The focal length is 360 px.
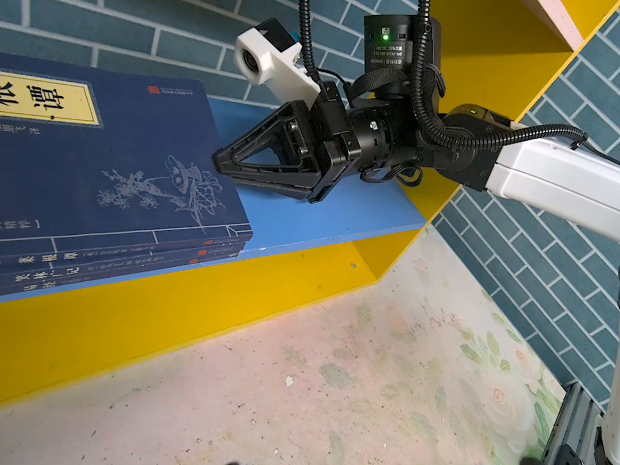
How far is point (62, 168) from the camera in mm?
257

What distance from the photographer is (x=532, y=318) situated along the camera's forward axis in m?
0.747

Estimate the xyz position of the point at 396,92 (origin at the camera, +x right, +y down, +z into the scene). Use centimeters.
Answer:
(7.8, -11.4, 32.1)

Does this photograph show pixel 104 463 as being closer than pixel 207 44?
Yes

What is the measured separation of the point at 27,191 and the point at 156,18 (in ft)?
1.169

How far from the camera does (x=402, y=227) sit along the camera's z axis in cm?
47.2

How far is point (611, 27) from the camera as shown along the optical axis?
1.930 feet

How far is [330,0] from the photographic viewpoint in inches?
24.30

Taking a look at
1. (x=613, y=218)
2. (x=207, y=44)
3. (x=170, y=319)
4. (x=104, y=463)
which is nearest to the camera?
(x=613, y=218)

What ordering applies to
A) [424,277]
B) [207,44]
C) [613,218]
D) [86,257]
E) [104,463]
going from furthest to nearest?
[424,277] → [207,44] → [104,463] → [613,218] → [86,257]

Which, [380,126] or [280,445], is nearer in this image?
[380,126]

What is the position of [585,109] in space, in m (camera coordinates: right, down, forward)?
(0.527, -0.221, 0.628)

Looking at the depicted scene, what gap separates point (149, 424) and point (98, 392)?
0.050 meters

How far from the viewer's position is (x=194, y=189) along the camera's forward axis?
29.5cm

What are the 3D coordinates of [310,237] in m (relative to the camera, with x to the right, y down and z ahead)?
(0.003, 0.007, 0.368)

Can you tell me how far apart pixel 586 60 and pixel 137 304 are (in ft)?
2.650

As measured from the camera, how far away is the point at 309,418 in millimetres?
399

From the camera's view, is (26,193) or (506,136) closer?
(26,193)

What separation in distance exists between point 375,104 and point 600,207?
0.213m

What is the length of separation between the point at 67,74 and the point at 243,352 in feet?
0.899

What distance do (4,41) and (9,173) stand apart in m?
0.310

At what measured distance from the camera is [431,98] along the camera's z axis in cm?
30.9

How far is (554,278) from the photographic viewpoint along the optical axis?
0.701m
